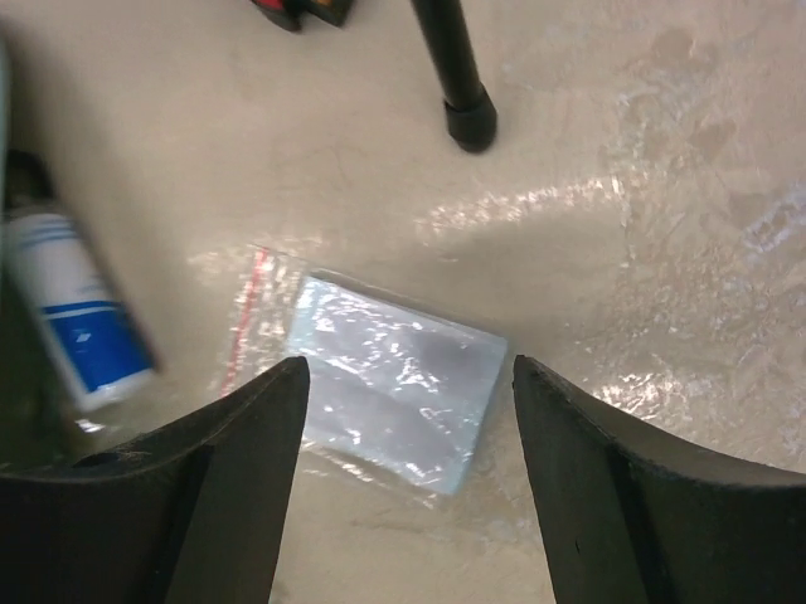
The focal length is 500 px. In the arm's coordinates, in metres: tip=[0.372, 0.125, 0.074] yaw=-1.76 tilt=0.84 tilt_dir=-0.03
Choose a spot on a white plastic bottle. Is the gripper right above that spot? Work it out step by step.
White plastic bottle: at (96, 351)
Where the gripper would land: (434, 345)
Offset right in the image ≈ -0.136 m
Offset up in the image ≈ -0.003 m
Image right, in the arm's axes = (cos(yaw), sin(yaw)) = (cos(-1.76), sin(-1.76)) = (-0.188, -0.982)
Image up, in the arm's axes = (-sin(yaw), cos(yaw)) = (0.982, -0.188)
Move = offset right × image right + offset up × image up = -0.136 × (-0.188, -0.982) + (-0.003) × (0.982, -0.188) = (0.023, 0.134) m
Goal = tip + move = (0.372, 0.125) + (0.023, 0.134) = (0.395, 0.259) m
Length of the move = √(0.023² + 0.134²) = 0.136 m
Lined up (within 0.02 m)? 0.136 ≥ 0.02, so no
